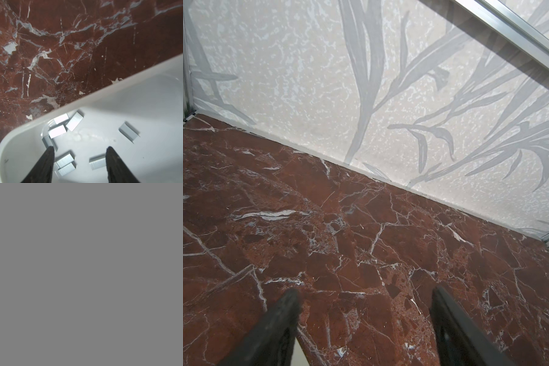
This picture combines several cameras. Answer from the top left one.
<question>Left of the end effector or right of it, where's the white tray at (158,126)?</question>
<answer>right</answer>
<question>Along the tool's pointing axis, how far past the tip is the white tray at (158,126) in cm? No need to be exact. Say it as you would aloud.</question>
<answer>four centimetres</answer>
